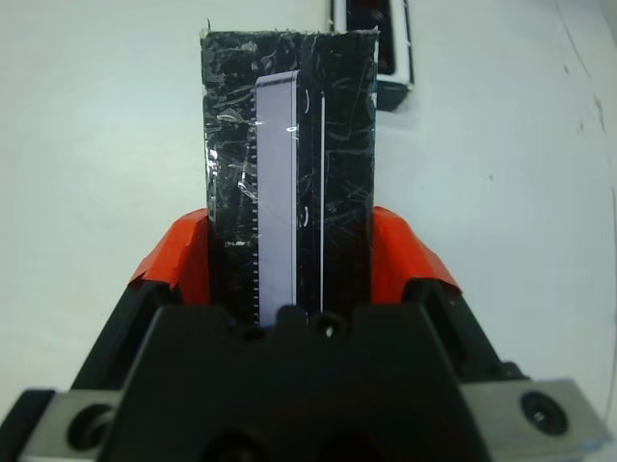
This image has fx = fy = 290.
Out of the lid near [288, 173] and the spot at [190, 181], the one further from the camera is the spot at [190, 181].
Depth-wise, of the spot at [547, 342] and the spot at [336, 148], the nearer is the spot at [336, 148].
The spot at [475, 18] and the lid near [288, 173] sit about 222 mm from each other.
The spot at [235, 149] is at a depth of 110 mm.
